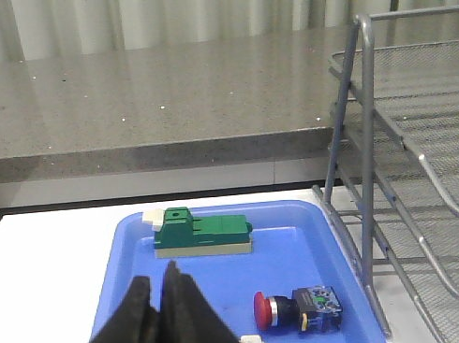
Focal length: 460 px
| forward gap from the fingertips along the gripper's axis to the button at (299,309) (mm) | 268 |
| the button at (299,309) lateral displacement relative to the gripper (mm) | right by 130 |
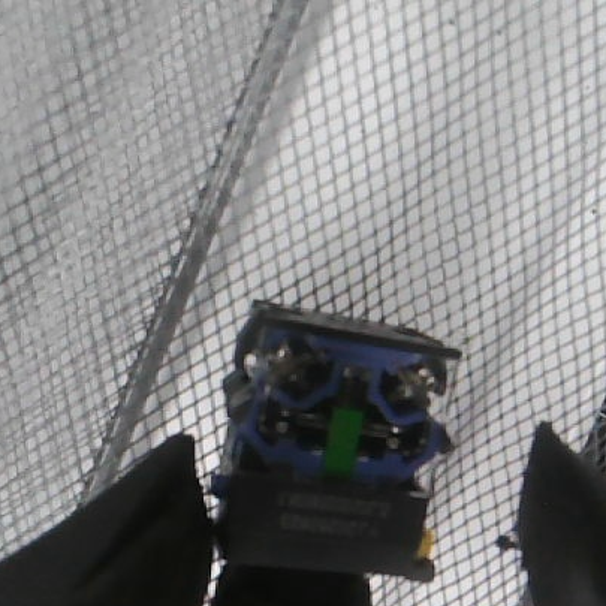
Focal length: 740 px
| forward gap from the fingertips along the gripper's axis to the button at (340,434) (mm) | 10 |
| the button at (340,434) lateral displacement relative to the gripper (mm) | left by 5 |
